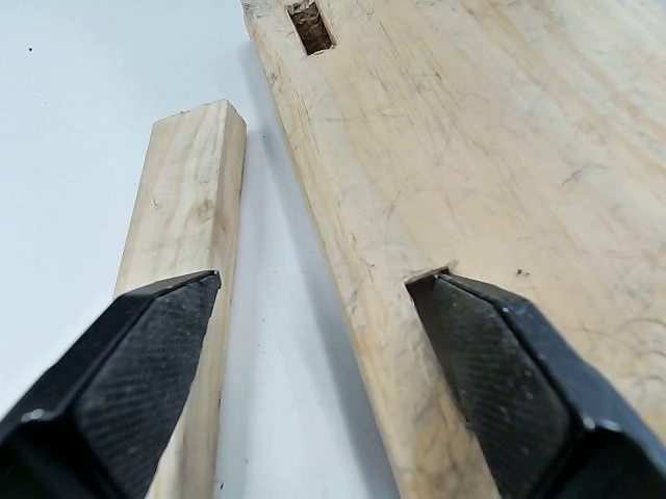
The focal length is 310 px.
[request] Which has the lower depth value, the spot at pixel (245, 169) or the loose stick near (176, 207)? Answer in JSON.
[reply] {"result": "loose stick near (176, 207)"}
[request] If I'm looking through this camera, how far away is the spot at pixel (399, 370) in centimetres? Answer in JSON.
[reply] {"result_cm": 8.5}
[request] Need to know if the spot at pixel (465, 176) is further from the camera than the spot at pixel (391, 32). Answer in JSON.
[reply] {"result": false}
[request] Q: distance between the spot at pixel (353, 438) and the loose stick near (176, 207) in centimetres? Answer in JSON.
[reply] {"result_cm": 10.8}
